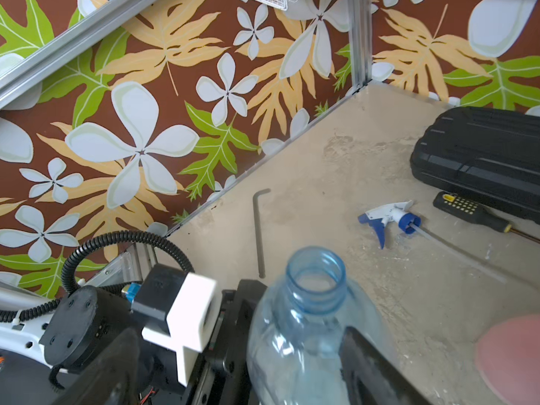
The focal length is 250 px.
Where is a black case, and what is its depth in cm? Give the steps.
Position in the image: (516, 161)
Edge pixels: (501, 210), (523, 114)
Apparent span = sqrt((523 - 501)**2 + (210 - 114)**2) = 98 px
Physical span ~ 14.5 cm
Distance from the camera = focal length * physical span / apparent span = 250 * 14.5 / 98 = 37.0 cm
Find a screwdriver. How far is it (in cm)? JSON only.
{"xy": [459, 206], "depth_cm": 39.1}
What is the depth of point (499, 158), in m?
0.365
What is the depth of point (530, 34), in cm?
39.3
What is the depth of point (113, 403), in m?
0.081
